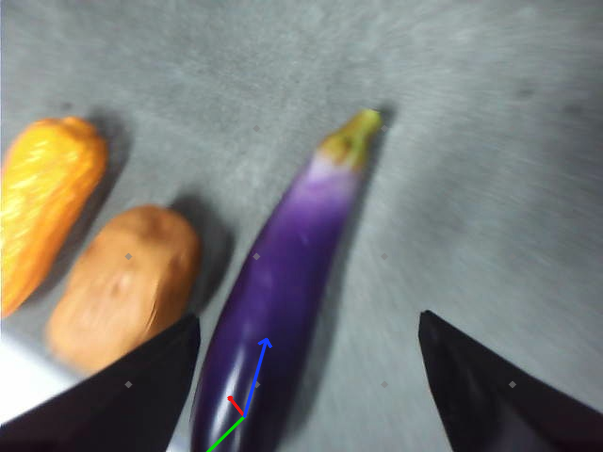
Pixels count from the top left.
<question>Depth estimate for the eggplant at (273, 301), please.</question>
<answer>7.7 inches</answer>
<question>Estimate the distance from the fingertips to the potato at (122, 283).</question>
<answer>5.0 inches</answer>
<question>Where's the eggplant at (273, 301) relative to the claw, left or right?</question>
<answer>Left</answer>
